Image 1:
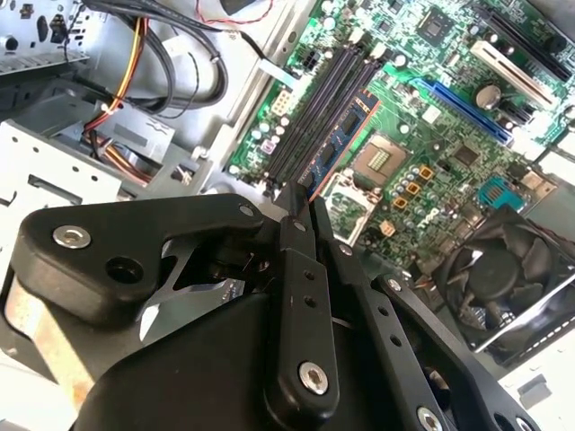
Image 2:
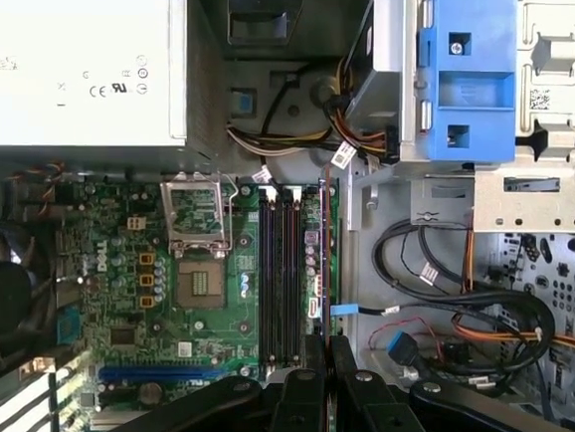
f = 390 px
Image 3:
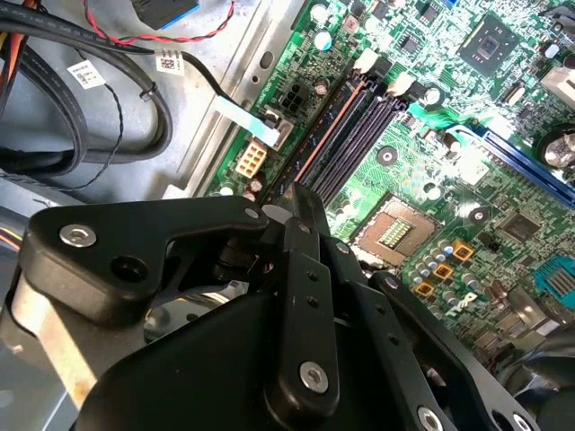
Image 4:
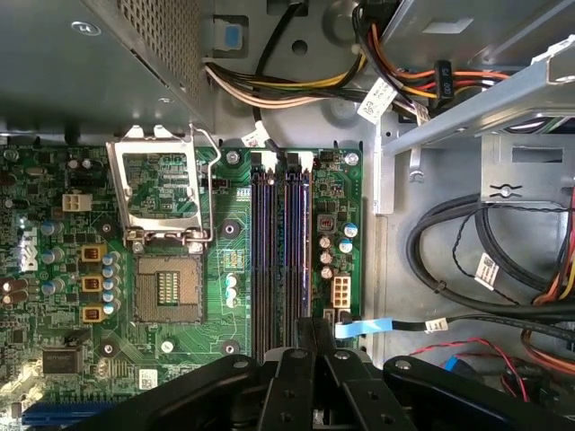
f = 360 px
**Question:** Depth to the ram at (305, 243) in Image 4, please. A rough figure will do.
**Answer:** 20 cm.

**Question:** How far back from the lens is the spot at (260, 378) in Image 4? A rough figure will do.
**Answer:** 11 cm.

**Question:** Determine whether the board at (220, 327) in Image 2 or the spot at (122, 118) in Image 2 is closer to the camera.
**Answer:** The spot at (122, 118) in Image 2.

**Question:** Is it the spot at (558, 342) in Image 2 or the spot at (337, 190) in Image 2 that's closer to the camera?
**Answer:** The spot at (558, 342) in Image 2.

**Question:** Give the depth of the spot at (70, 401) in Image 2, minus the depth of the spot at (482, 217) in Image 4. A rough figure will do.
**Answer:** 14 cm.

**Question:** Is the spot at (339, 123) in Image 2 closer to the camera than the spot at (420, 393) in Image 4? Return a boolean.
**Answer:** False

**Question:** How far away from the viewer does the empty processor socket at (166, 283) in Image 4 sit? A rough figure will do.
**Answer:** 22 cm.

